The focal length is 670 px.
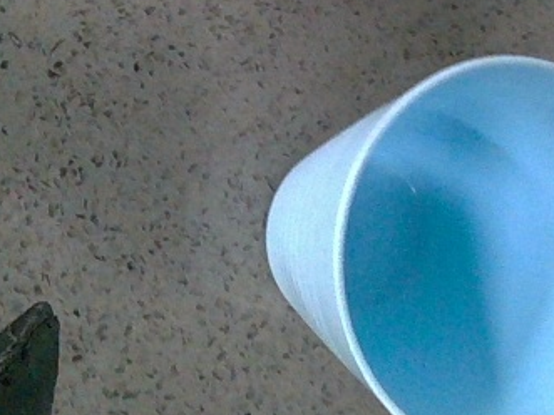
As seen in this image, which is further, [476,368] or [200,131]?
[200,131]

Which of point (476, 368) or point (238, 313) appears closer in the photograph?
point (476, 368)

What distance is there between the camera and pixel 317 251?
126 millimetres

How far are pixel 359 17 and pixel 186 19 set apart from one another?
53 millimetres

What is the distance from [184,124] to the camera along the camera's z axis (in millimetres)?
186

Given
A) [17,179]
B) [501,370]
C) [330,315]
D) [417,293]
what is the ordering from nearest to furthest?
[330,315], [501,370], [17,179], [417,293]

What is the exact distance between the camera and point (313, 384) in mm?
196

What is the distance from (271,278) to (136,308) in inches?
1.52

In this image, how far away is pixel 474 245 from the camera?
184 mm

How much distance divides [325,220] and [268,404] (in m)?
0.088

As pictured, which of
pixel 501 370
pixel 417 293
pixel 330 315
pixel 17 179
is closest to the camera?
pixel 330 315

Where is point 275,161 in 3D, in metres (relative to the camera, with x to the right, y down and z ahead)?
(0.000, -0.014, 0.193)

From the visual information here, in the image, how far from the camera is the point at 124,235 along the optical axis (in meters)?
0.180

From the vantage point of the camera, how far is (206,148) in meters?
0.187

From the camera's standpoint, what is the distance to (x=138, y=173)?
0.182m

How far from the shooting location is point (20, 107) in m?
0.173

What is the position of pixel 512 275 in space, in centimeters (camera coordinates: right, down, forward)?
(5.8, 1.7, 16.5)

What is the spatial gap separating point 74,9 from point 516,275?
0.134 m

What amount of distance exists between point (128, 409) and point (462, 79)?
0.121 meters

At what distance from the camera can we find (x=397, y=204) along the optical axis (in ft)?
0.651

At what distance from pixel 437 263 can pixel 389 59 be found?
0.210ft

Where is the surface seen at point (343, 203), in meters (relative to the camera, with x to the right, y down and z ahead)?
(0.012, -0.001, 0.115)

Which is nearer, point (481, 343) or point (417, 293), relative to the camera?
point (481, 343)
